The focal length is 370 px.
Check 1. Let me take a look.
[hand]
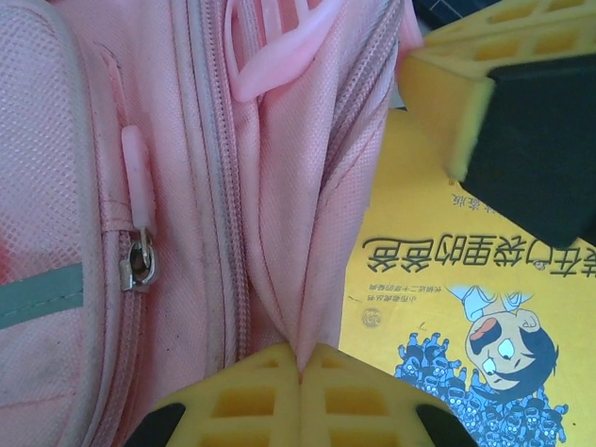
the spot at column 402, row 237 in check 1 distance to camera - 18.2 cm.
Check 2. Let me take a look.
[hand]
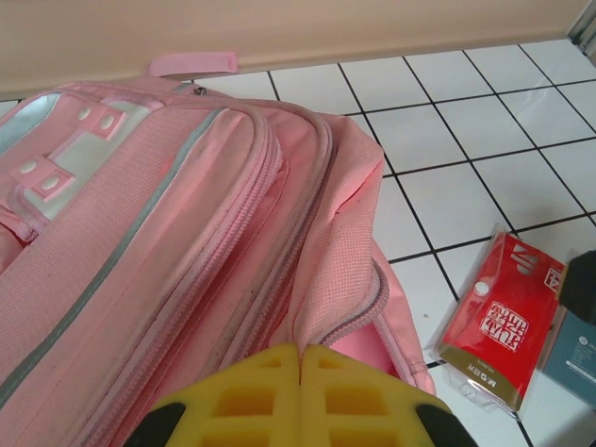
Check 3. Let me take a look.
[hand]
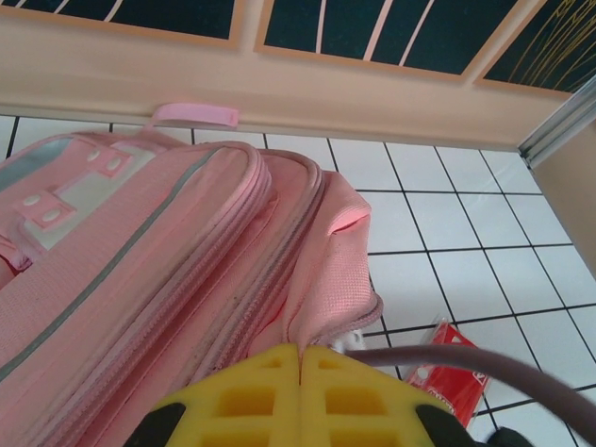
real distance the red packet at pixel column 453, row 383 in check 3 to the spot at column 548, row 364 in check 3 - 15.6 cm.
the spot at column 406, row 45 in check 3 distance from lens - 50.0 cm.
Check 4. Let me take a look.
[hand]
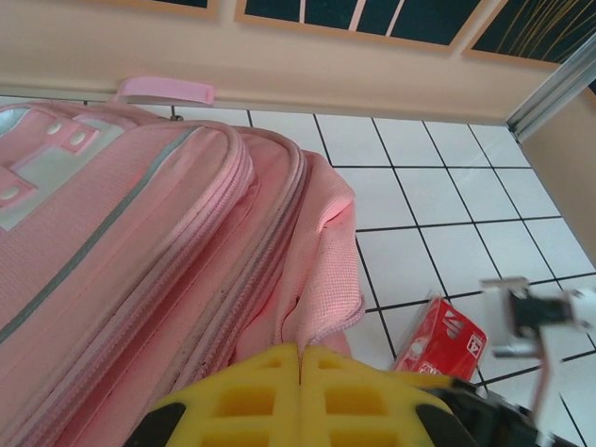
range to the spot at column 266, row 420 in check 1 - 6.0 cm.
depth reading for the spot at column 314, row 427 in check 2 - 5.8 cm.
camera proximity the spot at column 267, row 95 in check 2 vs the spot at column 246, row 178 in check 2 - The spot at column 246, row 178 in check 2.
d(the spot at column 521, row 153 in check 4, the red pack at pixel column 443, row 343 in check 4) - 43.2 cm.
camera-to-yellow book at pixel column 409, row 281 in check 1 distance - 18.0 cm.
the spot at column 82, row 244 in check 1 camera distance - 8.6 cm.
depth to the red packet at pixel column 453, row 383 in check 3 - 40.9 cm.
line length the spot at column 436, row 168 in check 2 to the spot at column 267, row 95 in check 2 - 22.6 cm.
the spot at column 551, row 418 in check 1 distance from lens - 17.7 cm.
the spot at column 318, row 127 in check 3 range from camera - 58.5 cm.
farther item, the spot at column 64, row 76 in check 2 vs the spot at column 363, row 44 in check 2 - The spot at column 363, row 44 in check 2.
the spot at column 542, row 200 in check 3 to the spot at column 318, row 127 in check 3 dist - 41.5 cm.
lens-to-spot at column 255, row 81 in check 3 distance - 50.1 cm.
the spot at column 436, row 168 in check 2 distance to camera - 43.7 cm.
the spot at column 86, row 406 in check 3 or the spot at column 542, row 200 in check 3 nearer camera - The spot at column 86, row 406 in check 3.
